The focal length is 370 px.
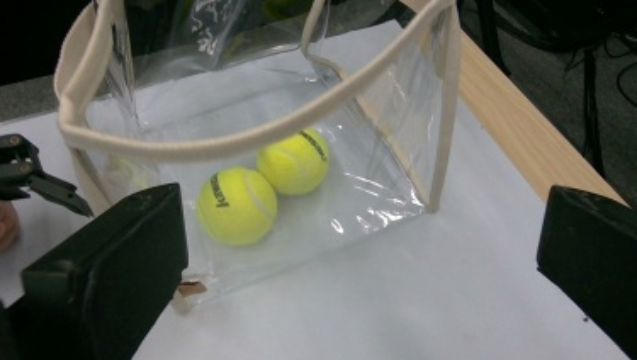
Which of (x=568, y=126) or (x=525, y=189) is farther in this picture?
(x=568, y=126)

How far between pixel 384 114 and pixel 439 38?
0.19 m

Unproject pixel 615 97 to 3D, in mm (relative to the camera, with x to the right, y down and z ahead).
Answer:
(1054, -292, 1260)

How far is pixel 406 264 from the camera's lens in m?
0.33

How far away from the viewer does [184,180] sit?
0.38 meters

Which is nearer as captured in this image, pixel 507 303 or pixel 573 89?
pixel 507 303

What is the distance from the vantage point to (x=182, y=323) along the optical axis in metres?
0.31

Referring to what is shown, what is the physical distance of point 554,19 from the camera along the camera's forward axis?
1353 millimetres

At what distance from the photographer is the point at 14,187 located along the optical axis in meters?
0.25

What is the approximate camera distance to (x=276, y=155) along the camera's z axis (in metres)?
0.32

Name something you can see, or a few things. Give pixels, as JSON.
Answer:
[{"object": "cream handle", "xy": [252, 131]}]

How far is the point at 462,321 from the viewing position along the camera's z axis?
304mm

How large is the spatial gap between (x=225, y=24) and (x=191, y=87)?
13.0 centimetres

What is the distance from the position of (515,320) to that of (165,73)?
41.9 centimetres

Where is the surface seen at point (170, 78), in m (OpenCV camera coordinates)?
(-0.171, -0.117, 0.430)

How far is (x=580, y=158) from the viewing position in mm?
410

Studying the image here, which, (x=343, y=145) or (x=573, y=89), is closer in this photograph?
(x=343, y=145)

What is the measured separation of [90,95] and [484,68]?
470 mm
